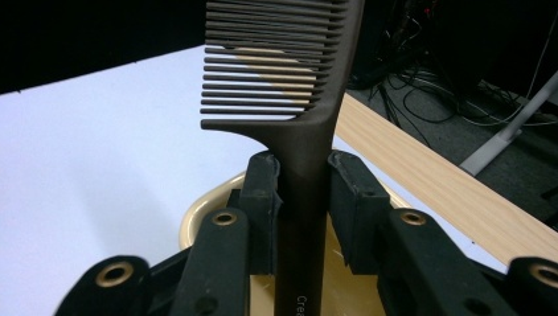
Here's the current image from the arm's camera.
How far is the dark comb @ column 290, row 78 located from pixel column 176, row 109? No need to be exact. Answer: 0.25 metres.
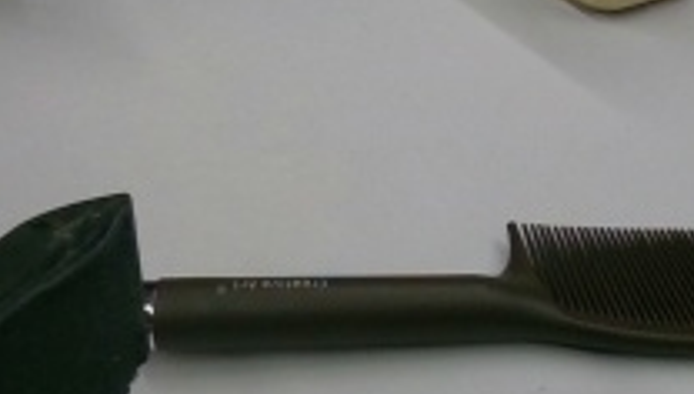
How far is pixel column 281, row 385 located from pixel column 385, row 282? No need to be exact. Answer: 0.04 metres.
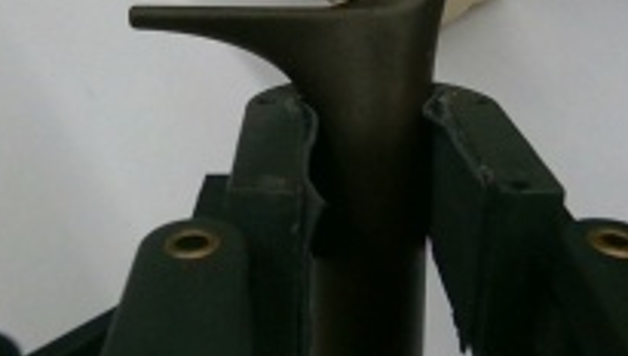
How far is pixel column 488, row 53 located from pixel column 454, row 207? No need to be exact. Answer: 0.21 metres.
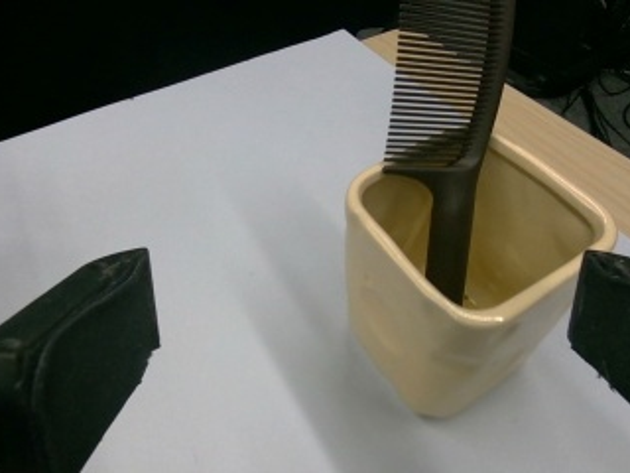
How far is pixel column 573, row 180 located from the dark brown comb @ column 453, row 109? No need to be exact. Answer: 0.23 metres.
